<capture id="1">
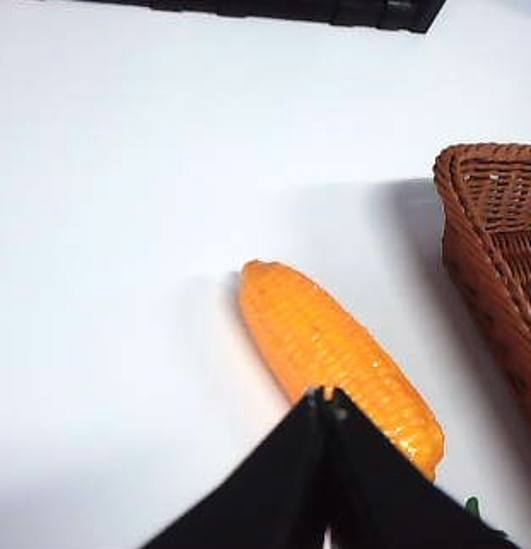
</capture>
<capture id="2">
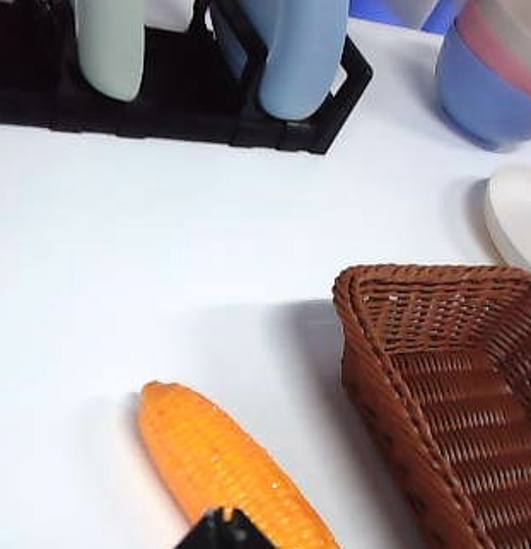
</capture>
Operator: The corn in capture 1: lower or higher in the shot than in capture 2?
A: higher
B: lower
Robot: A
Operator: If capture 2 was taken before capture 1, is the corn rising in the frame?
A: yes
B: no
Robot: A
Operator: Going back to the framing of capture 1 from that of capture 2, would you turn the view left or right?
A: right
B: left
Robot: B
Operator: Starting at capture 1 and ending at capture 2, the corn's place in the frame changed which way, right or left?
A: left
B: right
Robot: A
